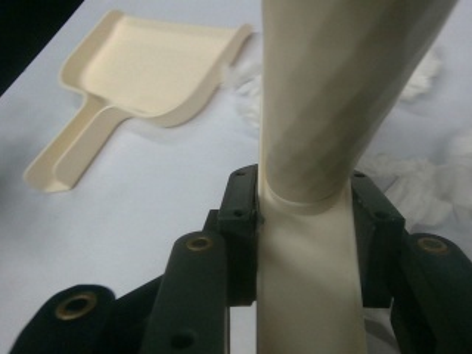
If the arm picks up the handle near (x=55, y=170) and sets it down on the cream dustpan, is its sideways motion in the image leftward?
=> no
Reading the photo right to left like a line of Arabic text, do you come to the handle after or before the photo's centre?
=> after
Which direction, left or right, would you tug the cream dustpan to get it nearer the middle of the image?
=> right
